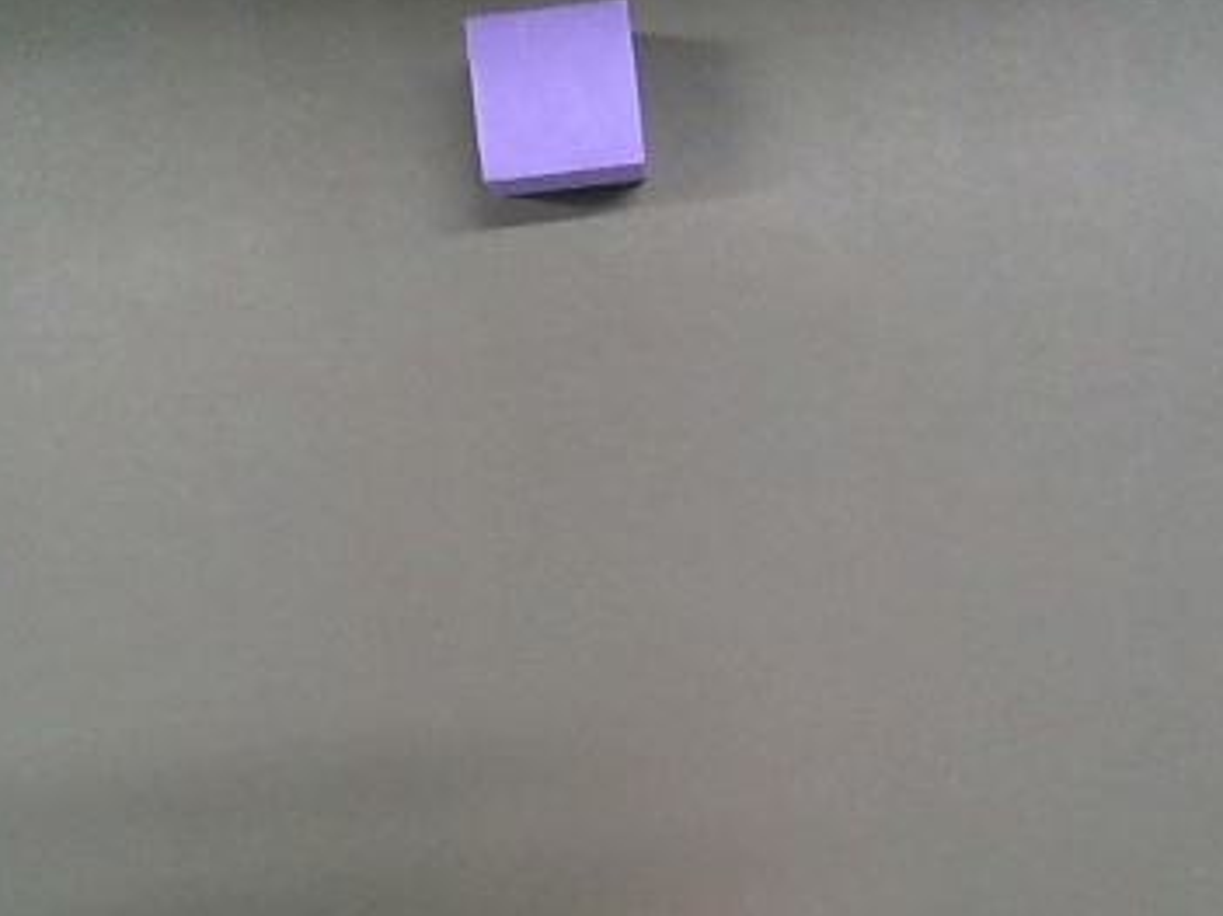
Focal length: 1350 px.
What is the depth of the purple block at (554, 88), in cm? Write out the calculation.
True span ~ 6.7 cm
Edge pixels: (546, 7), (566, 190)
Span in the image = sqrt((566 - 546)**2 + (190 - 7)**2) = 184 px
Distance from the camera = focal length * true span / span in the image = 1350 * 6.7 / 184 = 49.2 cm
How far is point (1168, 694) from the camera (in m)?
0.588
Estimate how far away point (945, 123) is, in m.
0.553
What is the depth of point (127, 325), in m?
0.573
